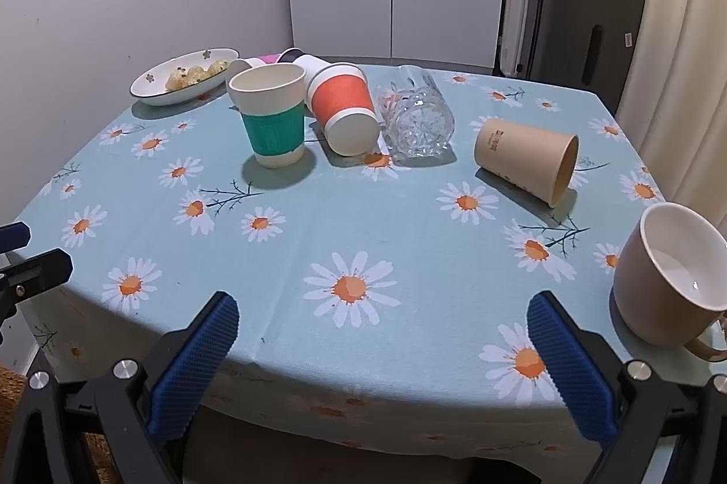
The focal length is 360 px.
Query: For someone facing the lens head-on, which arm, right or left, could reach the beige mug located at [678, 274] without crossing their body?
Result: Left
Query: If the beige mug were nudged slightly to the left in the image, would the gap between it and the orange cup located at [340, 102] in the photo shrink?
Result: Yes
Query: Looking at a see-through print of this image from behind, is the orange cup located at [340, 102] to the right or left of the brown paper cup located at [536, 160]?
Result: Right
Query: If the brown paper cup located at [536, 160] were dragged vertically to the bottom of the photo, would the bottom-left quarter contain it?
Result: No
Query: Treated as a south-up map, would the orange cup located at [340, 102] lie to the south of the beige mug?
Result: Yes
